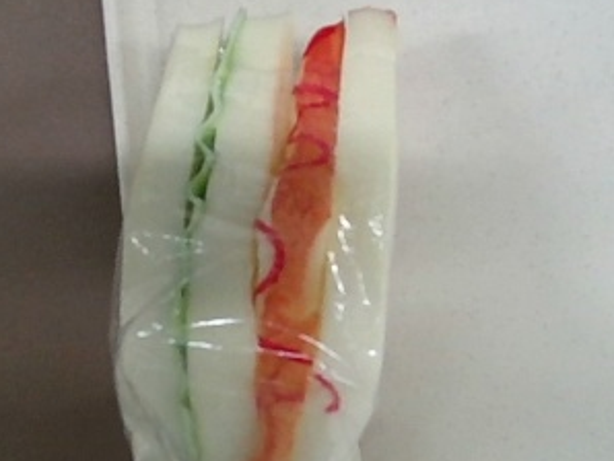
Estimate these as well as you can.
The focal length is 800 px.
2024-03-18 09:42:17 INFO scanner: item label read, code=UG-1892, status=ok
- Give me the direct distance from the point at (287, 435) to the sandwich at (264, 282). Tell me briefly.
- Roughly 0.024 meters in a straight line.
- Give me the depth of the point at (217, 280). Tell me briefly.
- The depth is 0.131 meters.
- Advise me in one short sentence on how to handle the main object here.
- Grip it gently across the white layers so that it isn't squashed and the clear wrap doesn't tear.
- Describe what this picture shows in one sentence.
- A sandwich-like item in clear wrap, with white layers around green and orange-red fillings, lies on a pale surface next to a darker area.
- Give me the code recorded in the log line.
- UG-1892
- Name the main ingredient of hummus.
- Chickpeas
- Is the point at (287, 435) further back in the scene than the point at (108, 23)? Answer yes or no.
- No.
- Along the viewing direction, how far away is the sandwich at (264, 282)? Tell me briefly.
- I'd say 0.130 meters.
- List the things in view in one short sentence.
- There is a clear-wrapped sandwich-like item, a pale surface and a darker grey-brown area on the left.
